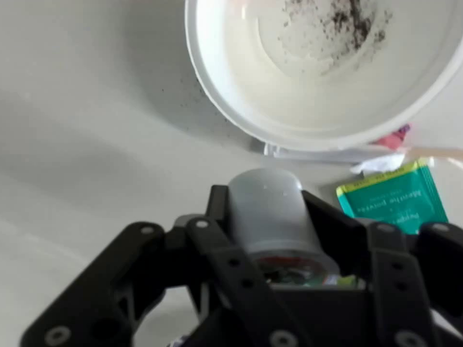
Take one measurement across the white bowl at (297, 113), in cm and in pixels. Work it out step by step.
Actual size ≈ 14.0 cm
Edge pixels: (196, 75), (453, 75)
Apparent size = 453 - 196 = 257 px
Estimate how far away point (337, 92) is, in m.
0.245
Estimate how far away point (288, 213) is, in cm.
14.3
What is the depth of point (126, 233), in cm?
11.7
